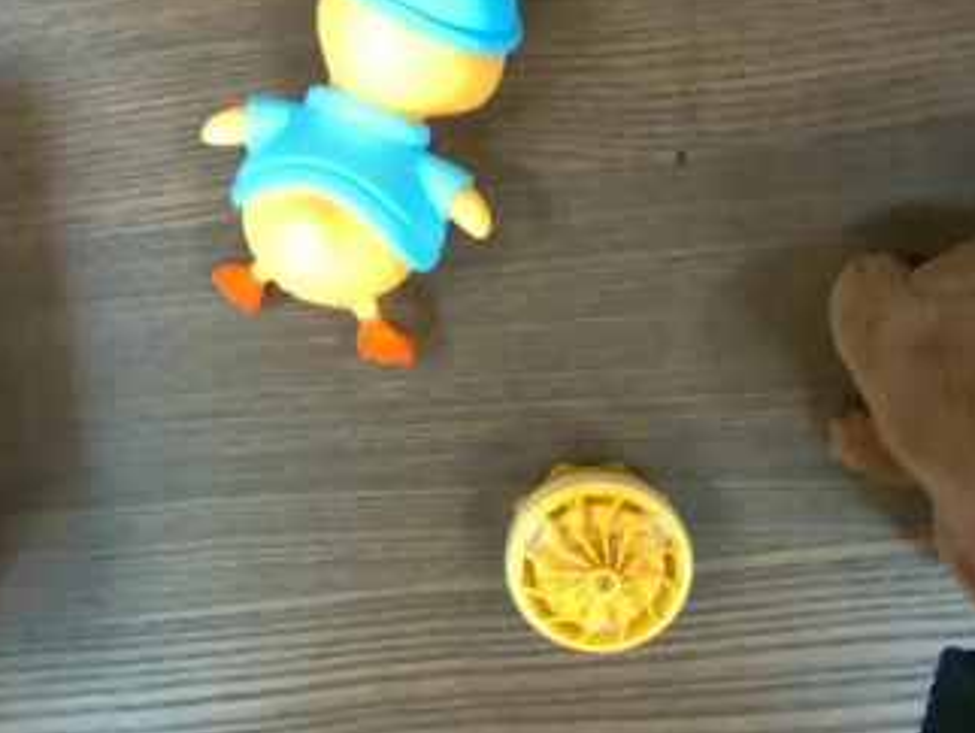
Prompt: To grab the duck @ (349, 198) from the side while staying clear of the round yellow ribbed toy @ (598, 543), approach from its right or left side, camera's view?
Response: left

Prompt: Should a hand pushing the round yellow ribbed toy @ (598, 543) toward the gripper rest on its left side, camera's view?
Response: no

